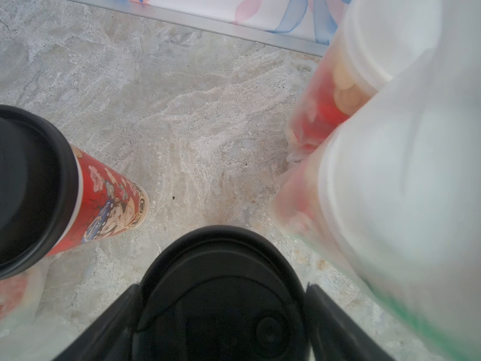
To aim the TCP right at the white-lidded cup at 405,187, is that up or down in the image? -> Up
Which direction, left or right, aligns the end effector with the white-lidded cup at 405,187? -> Right
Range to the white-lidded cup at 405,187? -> 7.4 centimeters
